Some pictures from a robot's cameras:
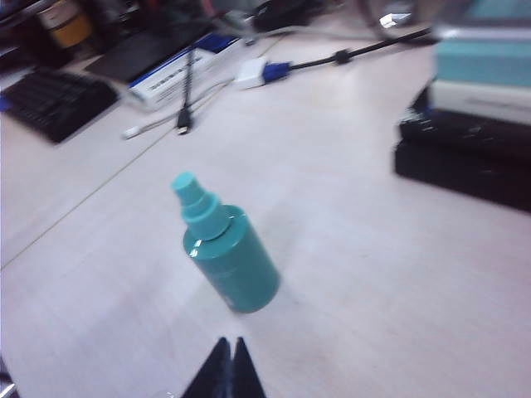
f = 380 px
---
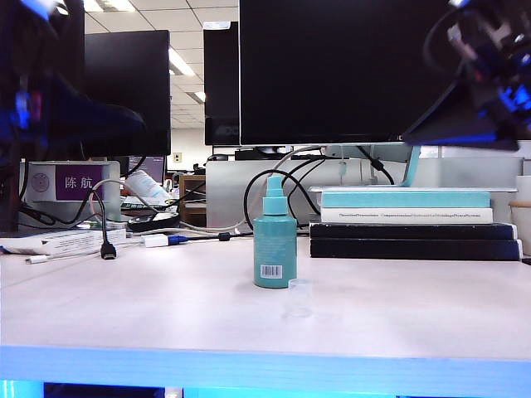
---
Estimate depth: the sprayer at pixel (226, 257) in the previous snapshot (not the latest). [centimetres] 23.9 centimeters
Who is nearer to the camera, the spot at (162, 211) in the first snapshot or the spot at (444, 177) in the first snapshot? The spot at (444, 177) in the first snapshot
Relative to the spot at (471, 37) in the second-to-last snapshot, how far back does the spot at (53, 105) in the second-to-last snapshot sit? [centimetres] 39.6 centimeters
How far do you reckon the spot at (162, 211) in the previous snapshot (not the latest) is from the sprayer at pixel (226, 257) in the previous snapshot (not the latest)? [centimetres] 18.8 centimeters
